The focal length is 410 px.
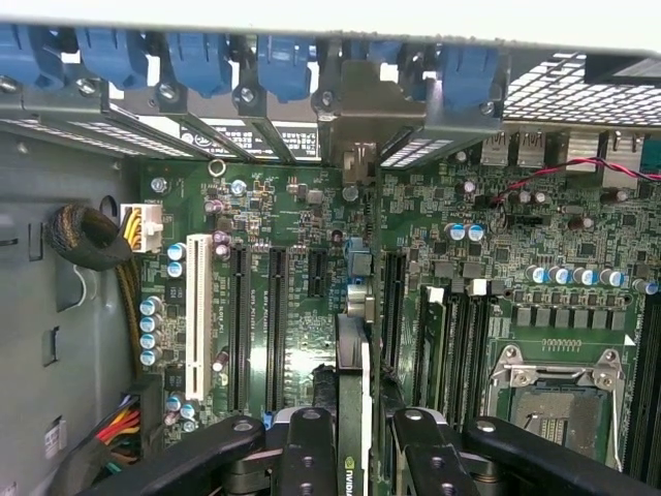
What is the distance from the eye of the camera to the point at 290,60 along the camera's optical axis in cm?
8.9

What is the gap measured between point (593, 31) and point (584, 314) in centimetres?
19.3

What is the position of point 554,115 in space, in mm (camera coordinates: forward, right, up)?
(165, 92, 56)

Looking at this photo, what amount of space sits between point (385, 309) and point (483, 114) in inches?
5.13

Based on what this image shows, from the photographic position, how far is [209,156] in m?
0.200

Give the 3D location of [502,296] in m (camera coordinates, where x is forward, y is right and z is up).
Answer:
(0.218, 0.093, -0.023)

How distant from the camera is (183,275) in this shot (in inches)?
8.38

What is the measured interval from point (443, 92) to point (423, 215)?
0.398ft

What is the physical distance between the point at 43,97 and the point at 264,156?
0.337 ft

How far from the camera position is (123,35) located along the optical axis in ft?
0.286

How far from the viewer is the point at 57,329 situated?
16.3 cm

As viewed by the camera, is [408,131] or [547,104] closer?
[408,131]

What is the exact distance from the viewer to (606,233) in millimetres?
216

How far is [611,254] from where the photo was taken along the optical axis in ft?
0.712

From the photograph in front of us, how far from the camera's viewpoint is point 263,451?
0.314ft

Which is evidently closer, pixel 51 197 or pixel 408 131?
pixel 408 131

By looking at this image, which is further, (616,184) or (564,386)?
(564,386)
